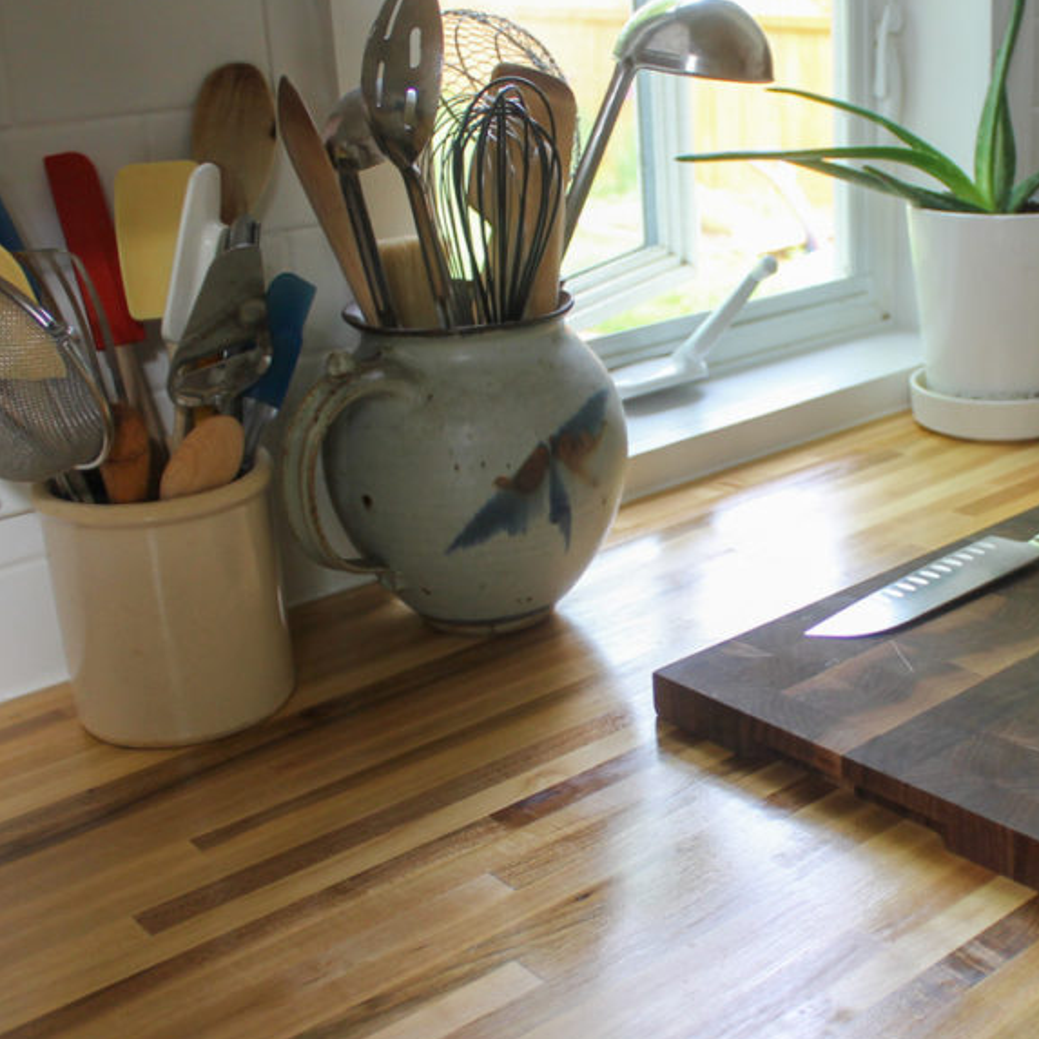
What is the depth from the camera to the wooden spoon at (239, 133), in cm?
94.3
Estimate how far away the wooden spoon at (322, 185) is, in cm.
90.5
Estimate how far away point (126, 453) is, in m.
0.84
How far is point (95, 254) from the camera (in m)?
0.89
